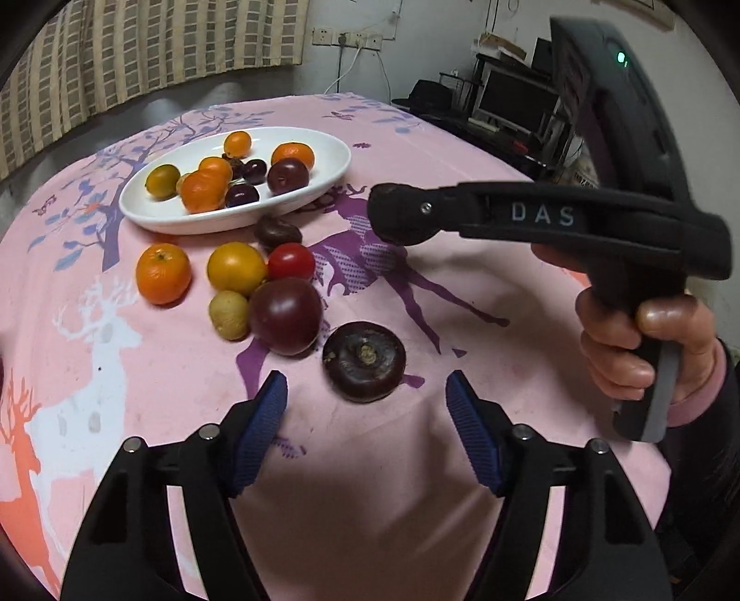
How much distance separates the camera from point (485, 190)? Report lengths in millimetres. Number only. 80
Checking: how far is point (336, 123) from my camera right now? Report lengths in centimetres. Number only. 44.7
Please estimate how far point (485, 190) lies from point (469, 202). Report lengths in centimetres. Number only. 0.9
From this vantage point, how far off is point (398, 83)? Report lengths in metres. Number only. 1.091
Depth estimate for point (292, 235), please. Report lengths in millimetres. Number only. 191
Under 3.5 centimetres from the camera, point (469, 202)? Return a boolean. false
